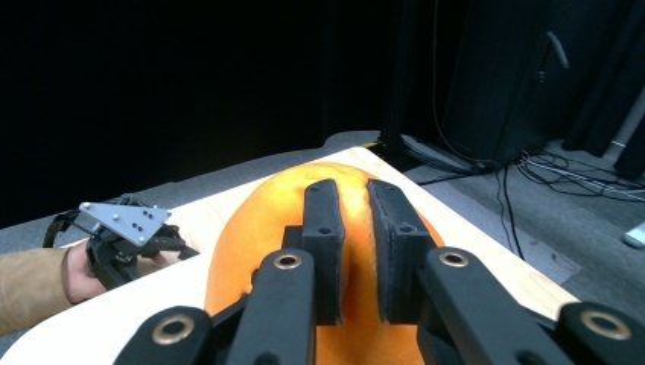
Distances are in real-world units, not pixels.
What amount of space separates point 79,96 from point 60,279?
2.955 feet

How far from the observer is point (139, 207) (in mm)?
370

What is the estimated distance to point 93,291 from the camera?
385mm

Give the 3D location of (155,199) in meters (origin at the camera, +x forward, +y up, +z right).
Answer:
(1.333, -0.068, -0.669)

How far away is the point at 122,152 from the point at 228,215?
2.858 feet

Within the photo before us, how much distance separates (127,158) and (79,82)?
29.6cm

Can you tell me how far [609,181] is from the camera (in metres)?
1.632

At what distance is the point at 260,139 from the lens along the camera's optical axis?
4.788ft

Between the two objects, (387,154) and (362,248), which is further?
(387,154)

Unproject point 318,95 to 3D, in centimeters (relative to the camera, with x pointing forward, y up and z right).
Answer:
(148.6, 39.7, -1.1)

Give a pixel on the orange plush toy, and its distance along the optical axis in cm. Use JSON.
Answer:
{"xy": [259, 221], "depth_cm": 11.4}

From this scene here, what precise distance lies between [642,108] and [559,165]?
436 millimetres

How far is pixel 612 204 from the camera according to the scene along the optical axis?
1.501m

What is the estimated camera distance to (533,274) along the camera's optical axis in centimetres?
44.8

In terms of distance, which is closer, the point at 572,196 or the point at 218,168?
the point at 218,168

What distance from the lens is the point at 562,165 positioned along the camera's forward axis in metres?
1.747

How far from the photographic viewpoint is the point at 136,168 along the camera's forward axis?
1245mm

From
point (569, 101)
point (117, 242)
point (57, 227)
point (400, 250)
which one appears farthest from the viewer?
point (569, 101)
